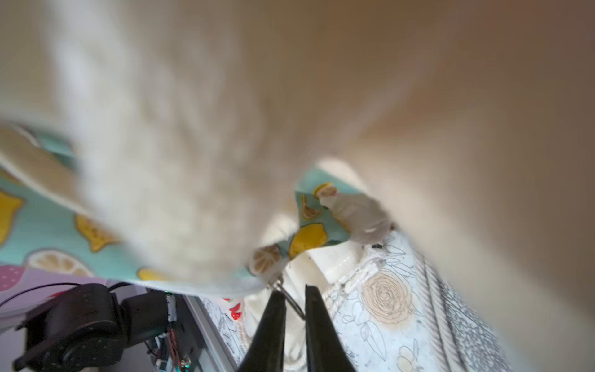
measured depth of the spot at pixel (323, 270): 19 cm
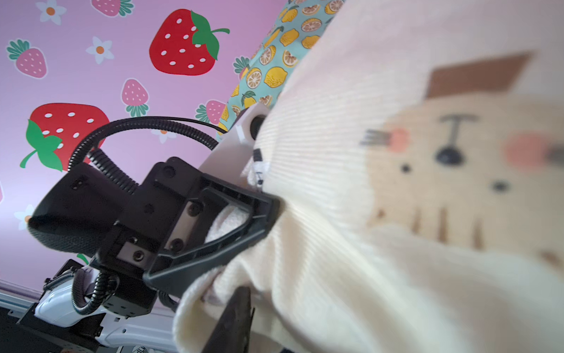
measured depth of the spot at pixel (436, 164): 5 cm
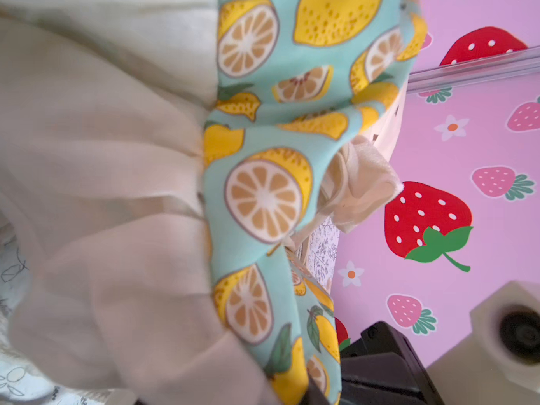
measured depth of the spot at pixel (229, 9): 7 cm
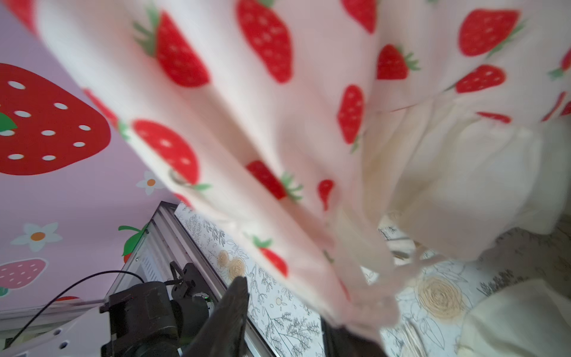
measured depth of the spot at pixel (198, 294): 35 cm
